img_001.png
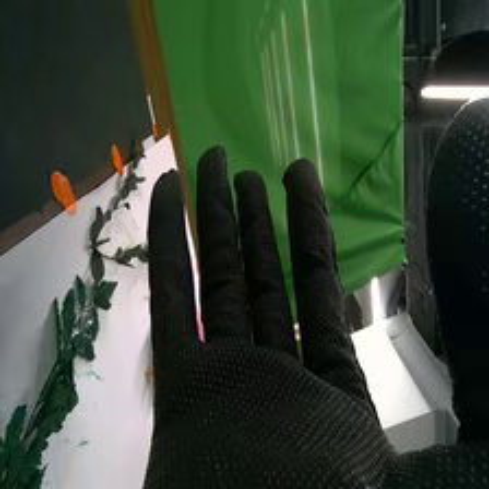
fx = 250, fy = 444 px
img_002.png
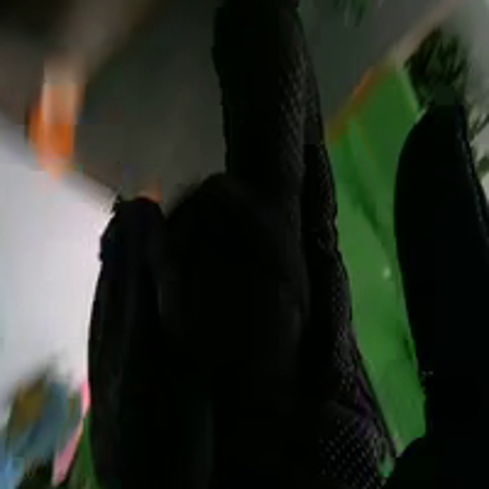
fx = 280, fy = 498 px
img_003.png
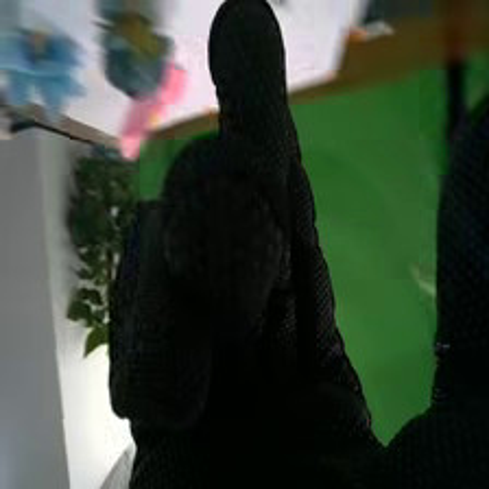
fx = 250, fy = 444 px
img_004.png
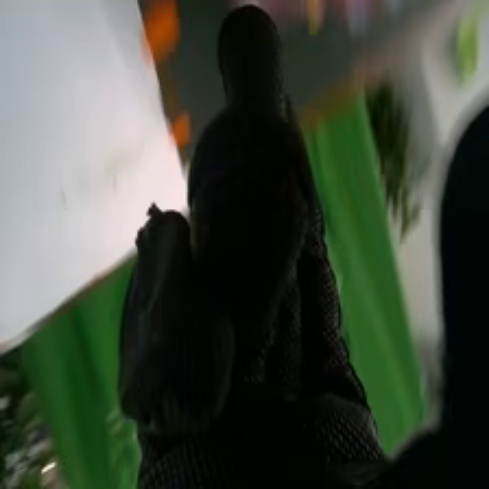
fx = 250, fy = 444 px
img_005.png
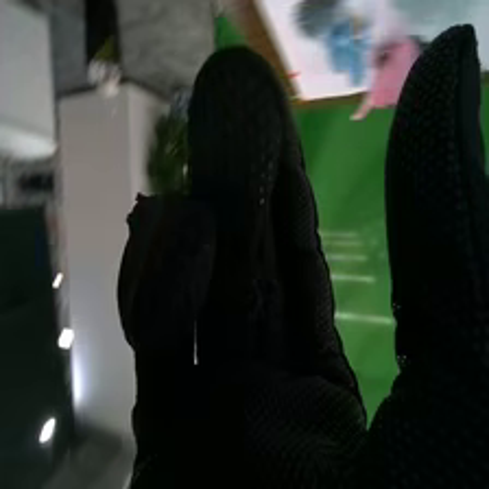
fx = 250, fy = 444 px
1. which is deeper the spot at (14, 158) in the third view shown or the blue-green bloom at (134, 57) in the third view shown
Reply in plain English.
My answer is the spot at (14, 158) in the third view shown.
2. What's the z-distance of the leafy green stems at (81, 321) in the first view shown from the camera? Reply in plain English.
The depth is 18.8 centimetres.
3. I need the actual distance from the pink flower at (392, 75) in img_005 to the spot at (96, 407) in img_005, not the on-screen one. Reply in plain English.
About 369.6 centimetres apart.
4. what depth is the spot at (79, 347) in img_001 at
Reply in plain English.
Roughly 18.3 centimetres.
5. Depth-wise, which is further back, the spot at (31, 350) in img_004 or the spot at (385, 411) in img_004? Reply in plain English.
The spot at (385, 411) in img_004.
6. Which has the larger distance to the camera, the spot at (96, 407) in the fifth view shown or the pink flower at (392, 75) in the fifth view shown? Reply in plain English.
The spot at (96, 407) in the fifth view shown, it's more distant.
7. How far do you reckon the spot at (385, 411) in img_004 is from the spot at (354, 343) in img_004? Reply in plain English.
My estimate is 27.3 centimetres.
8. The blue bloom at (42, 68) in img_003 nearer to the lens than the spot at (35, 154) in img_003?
Yes.
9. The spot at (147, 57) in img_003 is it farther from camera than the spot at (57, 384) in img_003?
No.
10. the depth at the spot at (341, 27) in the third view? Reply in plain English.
Looks like 21.8 centimetres.
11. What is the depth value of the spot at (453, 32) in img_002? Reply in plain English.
I'd estimate 216.6 centimetres.
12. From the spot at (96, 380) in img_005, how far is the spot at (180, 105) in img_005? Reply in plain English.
approx 218.5 centimetres
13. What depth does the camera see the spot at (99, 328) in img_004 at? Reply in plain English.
About 125.3 centimetres.
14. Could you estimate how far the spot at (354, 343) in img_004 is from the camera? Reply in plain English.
Around 137.6 centimetres.
